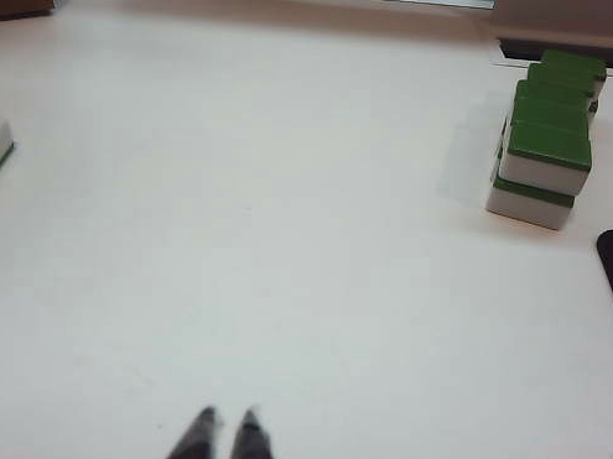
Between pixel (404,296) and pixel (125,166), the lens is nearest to pixel (404,296).
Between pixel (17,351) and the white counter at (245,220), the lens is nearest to pixel (17,351).
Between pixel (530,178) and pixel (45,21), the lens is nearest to pixel (530,178).
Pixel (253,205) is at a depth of 12.9 in.
